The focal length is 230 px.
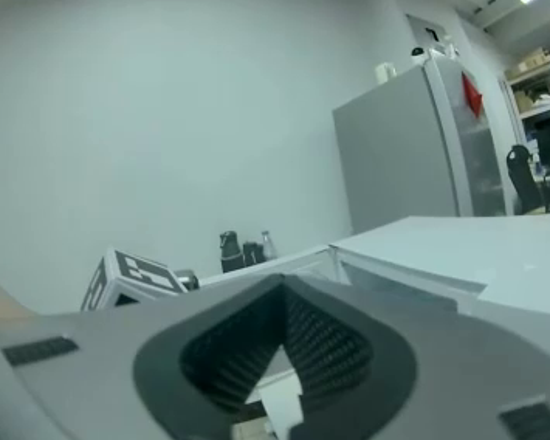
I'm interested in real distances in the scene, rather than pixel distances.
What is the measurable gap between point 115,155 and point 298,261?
86.1 cm

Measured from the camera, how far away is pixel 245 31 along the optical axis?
935mm

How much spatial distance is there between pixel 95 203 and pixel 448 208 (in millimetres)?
1294

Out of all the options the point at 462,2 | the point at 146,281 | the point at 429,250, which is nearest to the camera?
the point at 146,281

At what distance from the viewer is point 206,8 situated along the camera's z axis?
86.7cm

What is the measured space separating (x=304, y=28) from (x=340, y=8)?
0.38 m

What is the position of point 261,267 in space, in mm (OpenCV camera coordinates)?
(-26, 89, 454)

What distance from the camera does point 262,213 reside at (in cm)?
102.4

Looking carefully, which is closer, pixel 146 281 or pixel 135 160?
pixel 146 281

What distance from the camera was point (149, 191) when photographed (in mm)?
895

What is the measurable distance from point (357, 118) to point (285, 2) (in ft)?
2.90

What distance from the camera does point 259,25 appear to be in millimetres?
950

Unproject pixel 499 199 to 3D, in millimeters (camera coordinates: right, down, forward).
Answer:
(917, -26, 742)

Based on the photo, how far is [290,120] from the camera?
1.03 meters

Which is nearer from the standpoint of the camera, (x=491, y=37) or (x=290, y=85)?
(x=290, y=85)

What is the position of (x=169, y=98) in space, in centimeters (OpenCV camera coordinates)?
(-47.2, -50.7, 87.9)

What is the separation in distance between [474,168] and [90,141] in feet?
4.75

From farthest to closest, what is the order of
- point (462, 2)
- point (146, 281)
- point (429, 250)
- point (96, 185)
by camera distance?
point (462, 2)
point (96, 185)
point (429, 250)
point (146, 281)

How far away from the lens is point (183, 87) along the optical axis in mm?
890

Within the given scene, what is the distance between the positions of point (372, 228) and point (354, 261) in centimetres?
60.8

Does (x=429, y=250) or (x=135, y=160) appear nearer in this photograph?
(x=429, y=250)

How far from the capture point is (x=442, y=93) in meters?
0.54

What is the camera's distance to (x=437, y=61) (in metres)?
0.52
